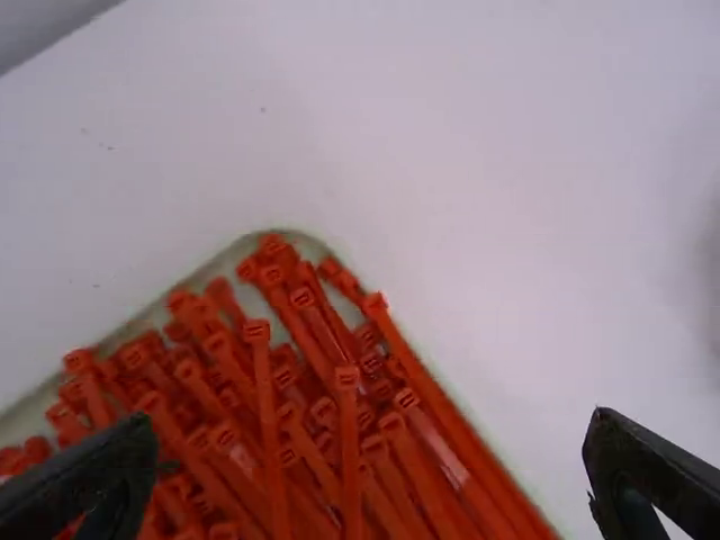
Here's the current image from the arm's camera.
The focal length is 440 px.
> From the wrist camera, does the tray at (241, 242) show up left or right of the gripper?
left
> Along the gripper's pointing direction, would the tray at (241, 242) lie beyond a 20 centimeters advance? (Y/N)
N
